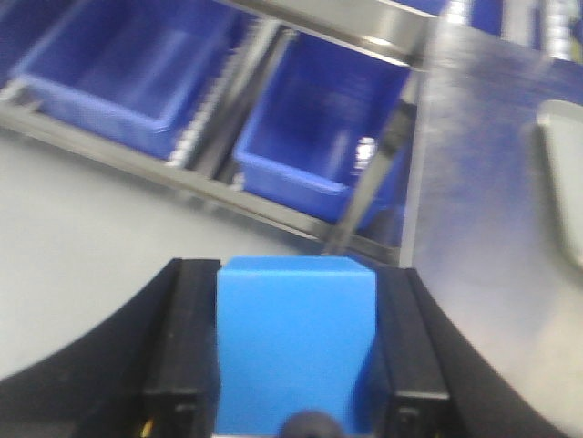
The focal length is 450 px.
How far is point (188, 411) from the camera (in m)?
0.08
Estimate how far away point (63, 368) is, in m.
0.07
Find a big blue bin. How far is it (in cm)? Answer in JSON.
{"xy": [122, 70], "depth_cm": 112.1}
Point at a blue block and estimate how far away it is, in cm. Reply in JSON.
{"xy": [296, 315], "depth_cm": 9.7}
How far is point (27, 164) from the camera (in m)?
1.13
